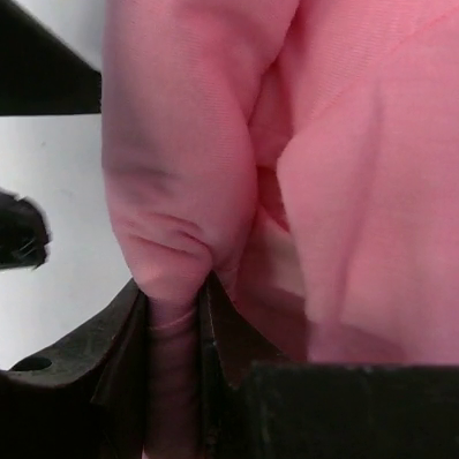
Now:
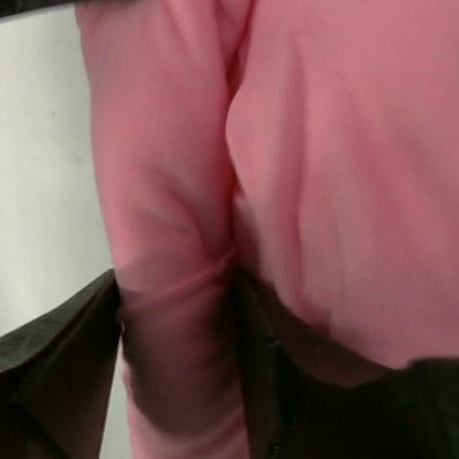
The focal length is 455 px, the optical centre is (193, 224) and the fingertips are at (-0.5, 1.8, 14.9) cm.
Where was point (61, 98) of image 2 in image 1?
[54, 129]
